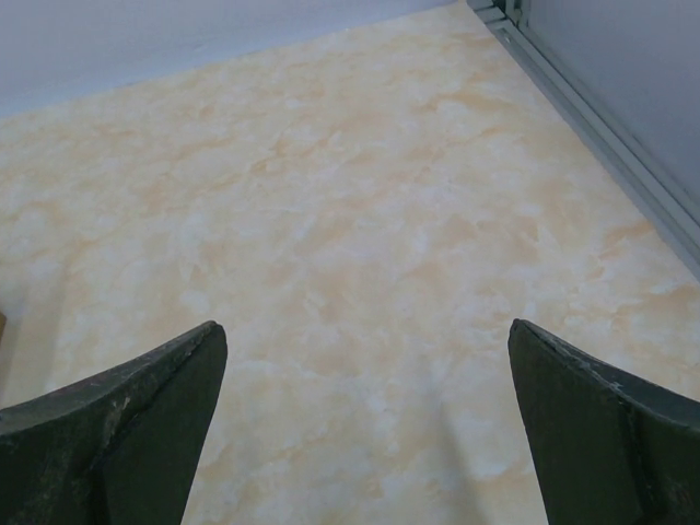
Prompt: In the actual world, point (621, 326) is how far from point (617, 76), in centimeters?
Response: They're about 24.7 centimeters apart.

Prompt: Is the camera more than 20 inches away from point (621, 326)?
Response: no

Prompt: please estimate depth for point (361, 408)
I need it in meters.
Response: Point (361, 408) sits about 0.251 meters away.

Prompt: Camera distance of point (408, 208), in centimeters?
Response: Approximately 33.1 centimeters.

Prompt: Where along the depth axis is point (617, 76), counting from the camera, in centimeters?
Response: Approximately 38.5 centimeters.

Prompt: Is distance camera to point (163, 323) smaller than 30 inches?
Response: yes

